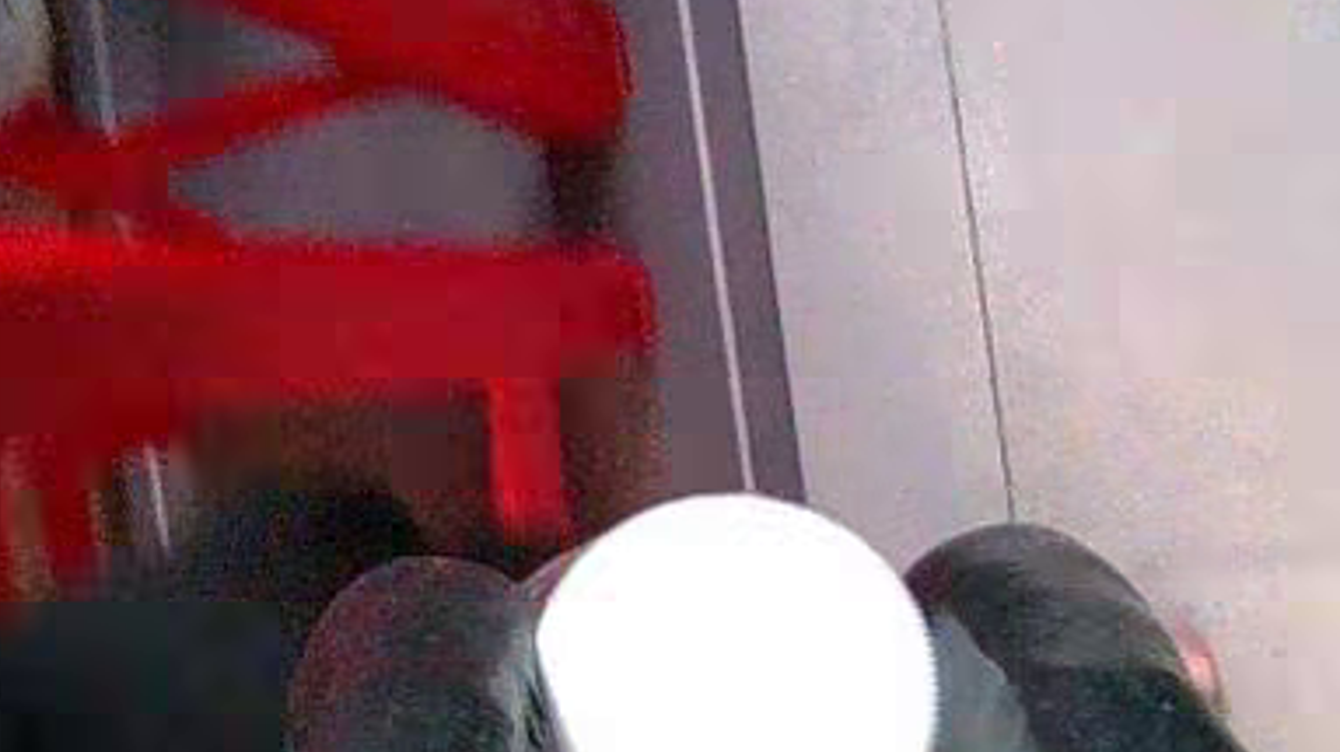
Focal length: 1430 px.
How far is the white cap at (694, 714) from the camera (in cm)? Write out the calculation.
Actual size: about 2.4 cm
Edge pixels: (556, 727), (936, 694)
Size in the image = sqrt((936 - 556)^2 + (727 - 694)^2) = 381 px
Distance = focal length * actual size / size in the image = 1430 * 2.4 / 381 = 9.0 cm
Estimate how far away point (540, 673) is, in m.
0.091
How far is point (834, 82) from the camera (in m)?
0.726
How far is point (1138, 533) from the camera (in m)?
0.662
